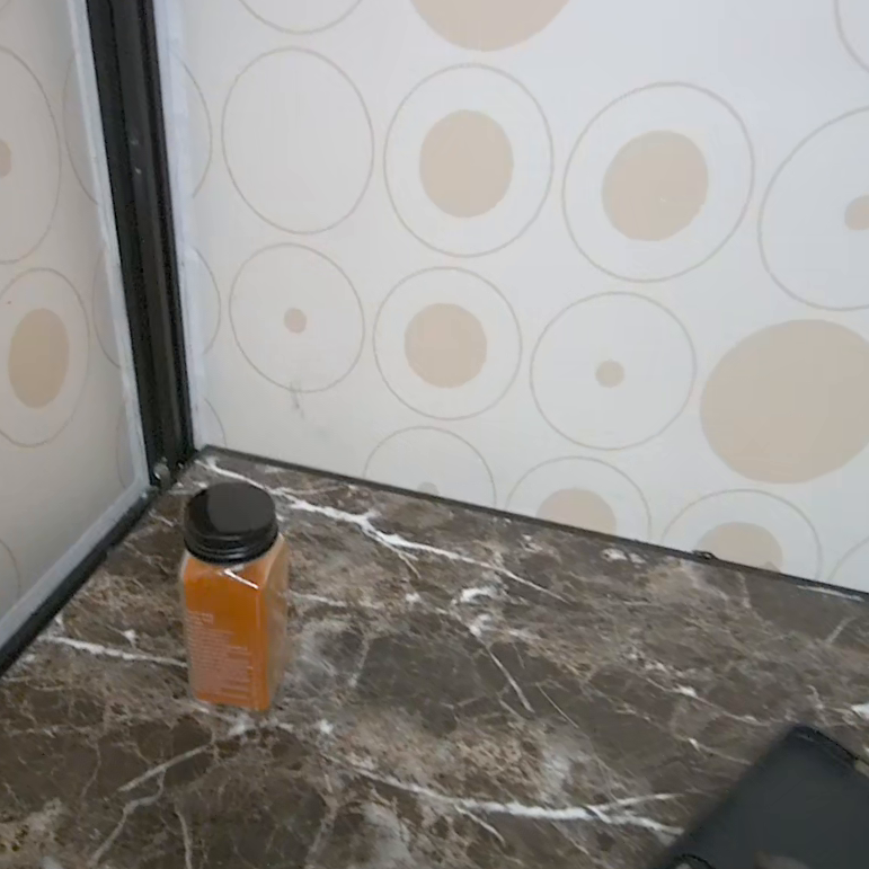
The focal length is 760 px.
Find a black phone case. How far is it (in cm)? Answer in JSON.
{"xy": [813, 806], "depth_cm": 35.2}
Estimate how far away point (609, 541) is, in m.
0.513
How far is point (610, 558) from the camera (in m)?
0.497
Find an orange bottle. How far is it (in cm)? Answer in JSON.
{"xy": [233, 572], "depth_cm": 33.7}
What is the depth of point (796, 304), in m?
0.452
